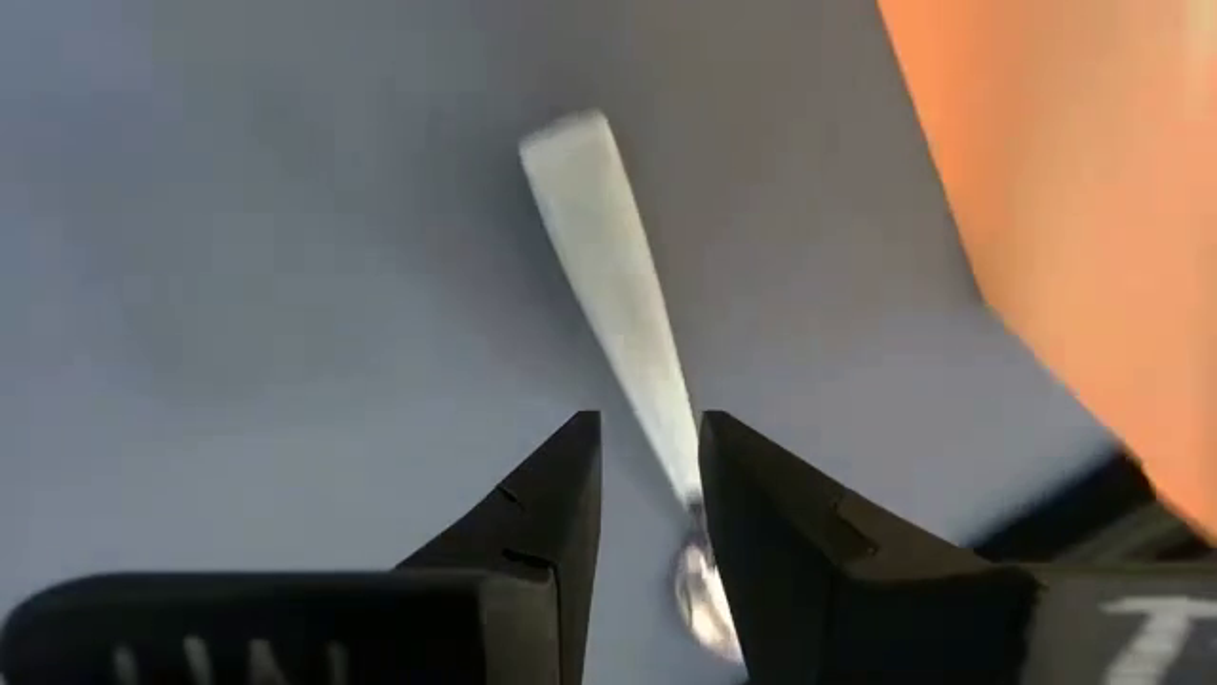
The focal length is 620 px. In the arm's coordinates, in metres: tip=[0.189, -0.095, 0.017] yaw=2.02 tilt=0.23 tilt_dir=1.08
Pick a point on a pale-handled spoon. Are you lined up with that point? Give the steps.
Pale-handled spoon: pixel (613, 286)
Spot straight below the gripper: (641, 380)
Error right in the image ≈ -0.006 m
Error up in the image ≈ 0.020 m
Image right, in the arm's axes = (cos(yaw), sin(yaw)) = (cos(2.02), sin(2.02)) = (-0.434, 0.901)
Image up, in the arm's axes = (-sin(yaw), cos(yaw)) = (-0.901, -0.434)
Move = error right * image right + error up * image up = -0.006 * (-0.434, 0.901) + 0.020 * (-0.901, -0.434) = (-0.015, -0.014) m
Goal = tip + move = (0.189, -0.095) + (-0.015, -0.014) = (0.174, -0.109) m
Distance to move = sqrt((-0.015)^2 + (-0.014)^2) = 0.021 m
Lined up (within 0.02 m)? 0.021 >= 0.02, so no
